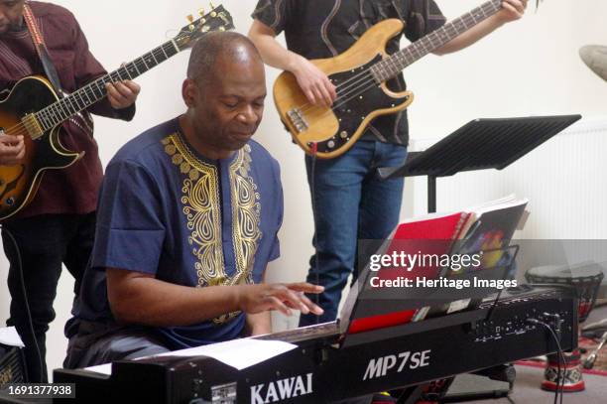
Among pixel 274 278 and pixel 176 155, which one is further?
pixel 274 278

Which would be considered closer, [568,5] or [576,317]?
[576,317]

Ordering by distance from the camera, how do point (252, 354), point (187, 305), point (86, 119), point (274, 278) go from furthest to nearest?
point (274, 278), point (86, 119), point (187, 305), point (252, 354)

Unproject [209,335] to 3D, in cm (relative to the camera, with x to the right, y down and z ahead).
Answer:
(-20, 28, 382)

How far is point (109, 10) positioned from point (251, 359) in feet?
13.9

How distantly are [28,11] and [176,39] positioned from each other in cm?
45

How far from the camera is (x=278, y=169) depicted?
4.27 metres

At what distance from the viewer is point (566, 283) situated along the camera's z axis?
7.33 metres

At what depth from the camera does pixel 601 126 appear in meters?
8.14

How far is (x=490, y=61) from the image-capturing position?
28.4ft

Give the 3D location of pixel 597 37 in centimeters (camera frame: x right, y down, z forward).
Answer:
(140, -78, 848)

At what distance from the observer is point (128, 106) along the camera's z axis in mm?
5428

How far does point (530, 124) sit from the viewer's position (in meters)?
5.09

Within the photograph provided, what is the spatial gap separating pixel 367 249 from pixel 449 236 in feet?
4.33

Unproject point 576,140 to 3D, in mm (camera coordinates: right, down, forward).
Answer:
(1265, -285, 8268)

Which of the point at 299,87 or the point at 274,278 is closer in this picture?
the point at 299,87

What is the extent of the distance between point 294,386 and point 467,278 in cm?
49

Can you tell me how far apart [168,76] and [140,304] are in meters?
3.83

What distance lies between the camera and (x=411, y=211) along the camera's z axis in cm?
886

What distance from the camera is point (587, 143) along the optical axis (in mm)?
8208

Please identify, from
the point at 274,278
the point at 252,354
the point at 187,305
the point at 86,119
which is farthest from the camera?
the point at 274,278

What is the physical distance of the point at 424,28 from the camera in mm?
6243

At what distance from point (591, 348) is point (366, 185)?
154 centimetres
